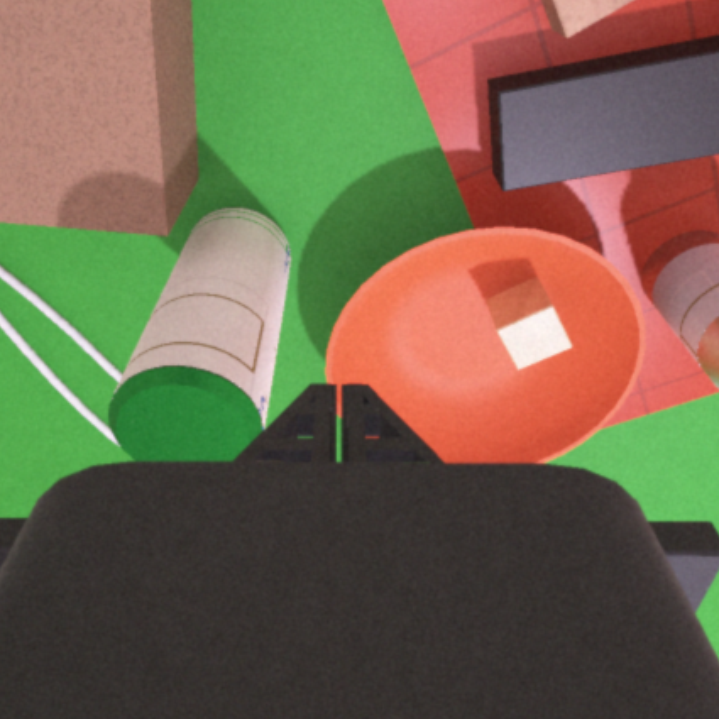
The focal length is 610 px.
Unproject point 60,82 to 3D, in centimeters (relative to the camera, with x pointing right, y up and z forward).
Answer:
(-10.4, 9.6, 20.2)

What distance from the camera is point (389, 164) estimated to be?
0.287m

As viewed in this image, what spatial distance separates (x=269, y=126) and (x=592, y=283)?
17.3 cm

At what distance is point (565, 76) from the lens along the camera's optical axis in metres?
0.243

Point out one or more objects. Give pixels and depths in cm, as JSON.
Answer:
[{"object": "cube", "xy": [528, 323], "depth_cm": 29.9}, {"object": "bowl", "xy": [466, 364], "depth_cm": 35.5}, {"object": "block", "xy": [640, 107], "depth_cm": 24.7}, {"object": "can", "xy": [207, 345], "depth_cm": 20.6}]

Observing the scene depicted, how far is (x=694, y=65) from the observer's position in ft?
0.780

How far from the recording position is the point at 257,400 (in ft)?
0.688

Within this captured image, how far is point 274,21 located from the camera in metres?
0.247

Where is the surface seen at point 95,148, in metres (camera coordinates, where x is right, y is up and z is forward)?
(-0.097, 0.078, 0.216)

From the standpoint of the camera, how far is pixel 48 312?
1.081 ft

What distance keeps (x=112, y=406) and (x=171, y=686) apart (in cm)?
16.4

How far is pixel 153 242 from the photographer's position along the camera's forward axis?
0.310 m

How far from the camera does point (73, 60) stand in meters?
0.197

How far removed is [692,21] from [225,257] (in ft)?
0.718
